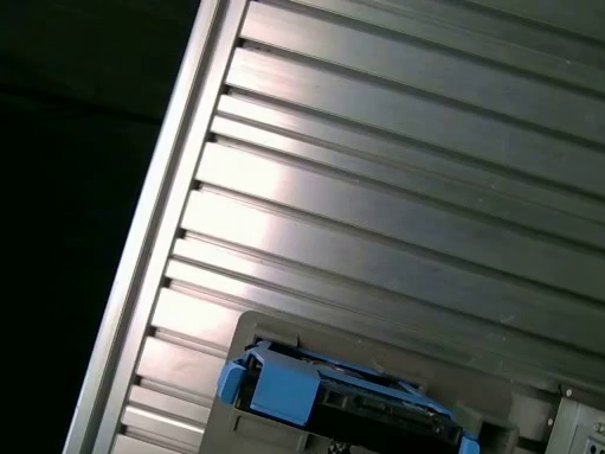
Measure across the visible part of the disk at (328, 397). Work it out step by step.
Real size ≈ 11.3 cm
Opposite edges: (226, 365), (478, 446)
Size in pixels = √((478 - 226)² + (446 - 365)²) = 265 px
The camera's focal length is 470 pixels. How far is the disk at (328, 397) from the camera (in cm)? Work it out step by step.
Distance from the camera = focal length · real size / size in pixels = 470 · 11.3 / 265 = 20.0 cm
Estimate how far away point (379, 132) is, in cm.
36.6
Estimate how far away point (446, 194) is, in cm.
36.4
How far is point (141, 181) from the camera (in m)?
1.195
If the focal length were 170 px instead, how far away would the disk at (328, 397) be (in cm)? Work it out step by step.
Distance from the camera = focal length · real size / size in pixels = 170 · 11.3 / 265 = 7.2 cm
